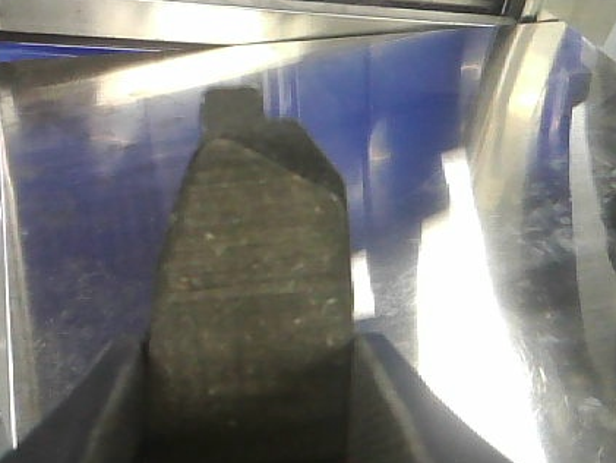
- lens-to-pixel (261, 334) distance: 0.114 meters
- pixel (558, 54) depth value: 0.767 meters
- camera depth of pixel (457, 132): 0.630 meters
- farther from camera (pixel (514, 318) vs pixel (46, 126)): pixel (46, 126)
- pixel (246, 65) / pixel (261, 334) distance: 0.585 meters
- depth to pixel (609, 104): 0.699 meters
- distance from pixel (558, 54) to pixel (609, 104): 0.096 meters
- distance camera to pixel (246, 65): 0.670 meters
